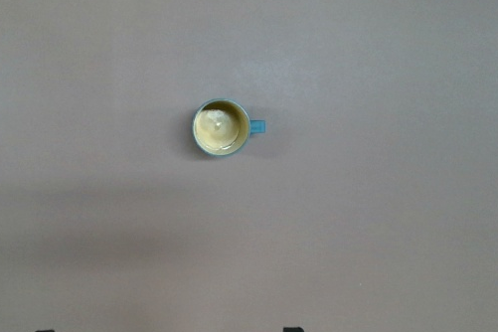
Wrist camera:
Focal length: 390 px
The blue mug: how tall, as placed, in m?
0.037 metres

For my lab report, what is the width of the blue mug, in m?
0.091 metres

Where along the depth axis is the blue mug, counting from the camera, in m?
0.629 metres

